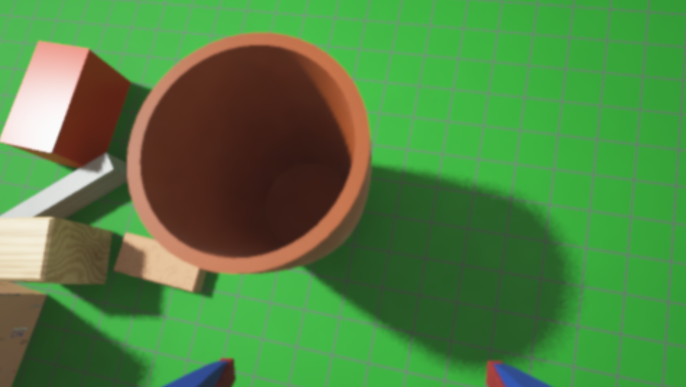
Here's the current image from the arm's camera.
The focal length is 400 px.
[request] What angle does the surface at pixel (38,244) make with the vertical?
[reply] 88 degrees
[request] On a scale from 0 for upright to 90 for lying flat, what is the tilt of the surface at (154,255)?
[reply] 90 degrees
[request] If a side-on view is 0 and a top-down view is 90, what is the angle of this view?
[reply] 72 degrees
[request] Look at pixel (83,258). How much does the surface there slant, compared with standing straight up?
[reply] 0 degrees
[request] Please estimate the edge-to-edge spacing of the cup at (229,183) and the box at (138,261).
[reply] 0.030 metres
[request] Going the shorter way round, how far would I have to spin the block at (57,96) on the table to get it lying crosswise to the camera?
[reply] 76 degrees
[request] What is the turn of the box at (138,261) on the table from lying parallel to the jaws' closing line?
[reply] 13 degrees
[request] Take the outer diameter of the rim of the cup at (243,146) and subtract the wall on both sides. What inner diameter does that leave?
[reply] 0.078 metres
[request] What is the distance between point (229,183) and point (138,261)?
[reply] 0.077 metres
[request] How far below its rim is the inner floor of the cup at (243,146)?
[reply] 0.087 metres
